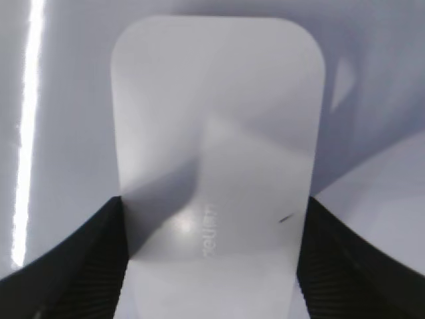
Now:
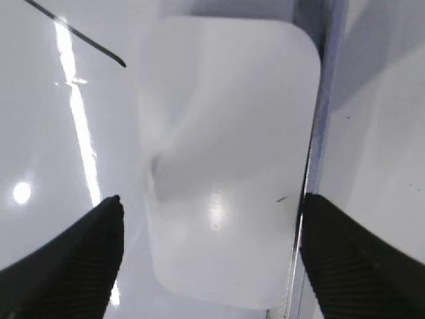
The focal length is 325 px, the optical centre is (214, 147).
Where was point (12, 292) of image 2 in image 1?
on the gripper
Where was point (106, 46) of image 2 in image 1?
out of view
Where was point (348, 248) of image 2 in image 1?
on the gripper
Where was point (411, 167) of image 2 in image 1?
out of view
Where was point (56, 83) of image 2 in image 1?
out of view
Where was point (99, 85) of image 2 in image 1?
out of view
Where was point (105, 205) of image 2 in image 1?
on the gripper
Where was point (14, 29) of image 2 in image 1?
out of view
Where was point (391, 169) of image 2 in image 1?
out of view
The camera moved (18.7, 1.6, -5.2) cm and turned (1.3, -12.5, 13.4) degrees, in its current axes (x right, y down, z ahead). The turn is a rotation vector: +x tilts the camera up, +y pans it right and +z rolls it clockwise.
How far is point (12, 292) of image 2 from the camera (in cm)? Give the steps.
Match in image 1: it moves with the camera, so can't triangulate
Depth by eye ~ 6.5 cm
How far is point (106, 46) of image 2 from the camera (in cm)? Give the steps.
Match in image 1: out of view, so can't triangulate
Depth by eye ~ 14.0 cm
